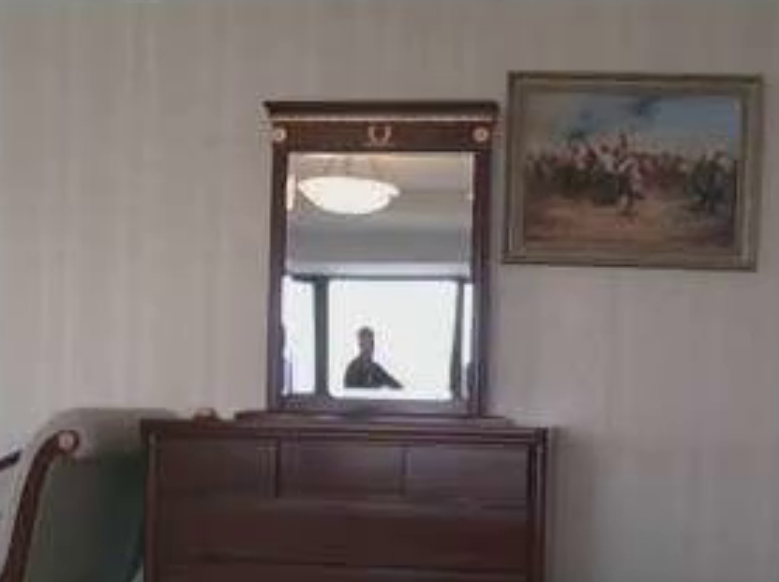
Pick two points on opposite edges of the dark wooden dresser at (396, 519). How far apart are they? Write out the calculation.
Actual size ~ 114.0 cm
Endpoints: (147, 511), (543, 525)
Size in pixels = sqrt((543 - 147)**2 + (525 - 511)**2) = 396 px
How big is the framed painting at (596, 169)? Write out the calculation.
Actual size ~ 79.3 cm
Endpoints: (506, 167), (756, 173)
Size in pixels = sqrt((756 - 506)**2 + (173 - 167)**2) = 250 px
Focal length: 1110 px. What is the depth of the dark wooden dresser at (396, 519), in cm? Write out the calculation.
Distance from the camera = focal length * actual size / size in pixels = 1110 * 114.0 / 396 = 319.5 cm
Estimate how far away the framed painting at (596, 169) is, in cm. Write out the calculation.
Distance from the camera = focal length * actual size / size in pixels = 1110 * 79.3 / 250 = 352.1 cm
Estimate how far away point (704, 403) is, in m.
3.508
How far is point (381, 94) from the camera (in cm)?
356.3
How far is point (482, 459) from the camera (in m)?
3.083
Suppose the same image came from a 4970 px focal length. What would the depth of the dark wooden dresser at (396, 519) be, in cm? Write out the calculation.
Distance from the camera = focal length * actual size / size in pixels = 4970 * 114.0 / 396 = 1430.8 cm
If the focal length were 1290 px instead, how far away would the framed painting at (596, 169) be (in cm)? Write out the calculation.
Distance from the camera = focal length * actual size / size in pixels = 1290 * 79.3 / 250 = 409.2 cm
